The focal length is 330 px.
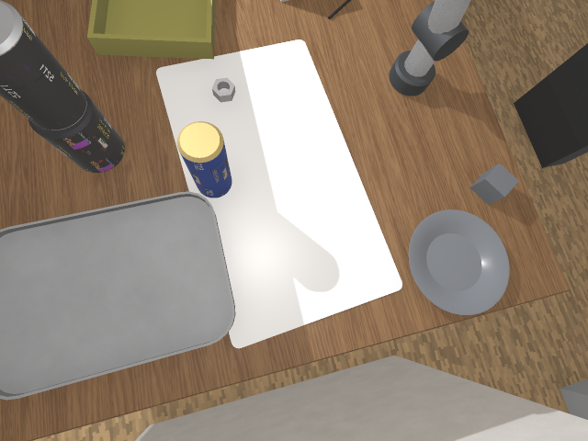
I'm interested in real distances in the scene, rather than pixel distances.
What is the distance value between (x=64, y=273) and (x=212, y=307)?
206mm

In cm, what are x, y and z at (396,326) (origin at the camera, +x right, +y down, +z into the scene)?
(14.9, 15.5, 48.4)

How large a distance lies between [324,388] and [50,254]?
3.115 ft

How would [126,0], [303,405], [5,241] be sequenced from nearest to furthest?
[5,241] → [126,0] → [303,405]

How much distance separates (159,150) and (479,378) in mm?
1485

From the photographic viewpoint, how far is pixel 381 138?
0.563 meters

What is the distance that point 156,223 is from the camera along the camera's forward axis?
48.3 cm

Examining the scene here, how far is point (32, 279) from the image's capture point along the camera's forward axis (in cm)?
44.7

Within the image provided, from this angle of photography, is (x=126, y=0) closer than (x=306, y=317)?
No

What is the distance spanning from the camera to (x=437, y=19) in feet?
1.479

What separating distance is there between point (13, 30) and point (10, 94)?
65 millimetres

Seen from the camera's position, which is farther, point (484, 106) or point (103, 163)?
point (484, 106)

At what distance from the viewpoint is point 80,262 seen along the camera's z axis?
0.459 meters

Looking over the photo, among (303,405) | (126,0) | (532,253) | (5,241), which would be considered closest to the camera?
(5,241)

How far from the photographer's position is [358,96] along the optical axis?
1.903ft

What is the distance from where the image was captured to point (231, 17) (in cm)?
59.5

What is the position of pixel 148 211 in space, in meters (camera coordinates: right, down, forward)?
(-0.213, -0.013, 0.486)

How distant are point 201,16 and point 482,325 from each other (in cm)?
150.7

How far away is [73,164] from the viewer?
1.631ft

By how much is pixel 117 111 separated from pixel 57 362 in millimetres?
369

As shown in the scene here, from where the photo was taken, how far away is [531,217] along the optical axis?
0.553m

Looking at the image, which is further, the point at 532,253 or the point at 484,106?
the point at 484,106

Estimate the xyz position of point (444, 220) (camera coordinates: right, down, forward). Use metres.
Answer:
(0.236, -0.001, 0.521)
